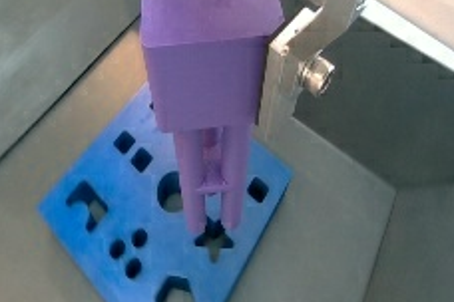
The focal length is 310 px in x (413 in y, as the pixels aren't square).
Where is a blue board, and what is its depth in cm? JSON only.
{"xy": [114, 211], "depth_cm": 37.6}
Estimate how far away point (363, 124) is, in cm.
43.4
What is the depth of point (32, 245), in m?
0.408
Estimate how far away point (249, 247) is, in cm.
36.1
